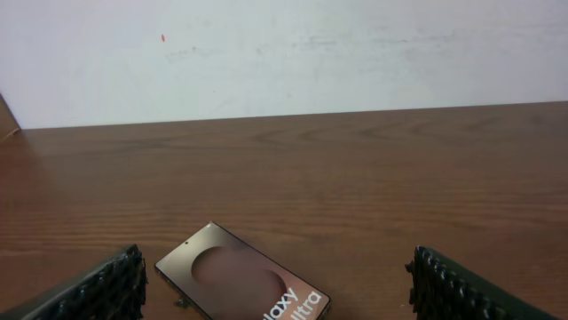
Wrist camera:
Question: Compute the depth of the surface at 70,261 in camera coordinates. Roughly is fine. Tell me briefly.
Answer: I'd estimate 0.31 meters.

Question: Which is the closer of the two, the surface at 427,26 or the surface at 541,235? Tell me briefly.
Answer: The surface at 541,235 is in front.

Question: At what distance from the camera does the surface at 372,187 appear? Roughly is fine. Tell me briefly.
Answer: I'd estimate 0.40 meters.

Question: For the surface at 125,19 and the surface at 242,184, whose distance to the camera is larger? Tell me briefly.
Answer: It's the surface at 125,19.

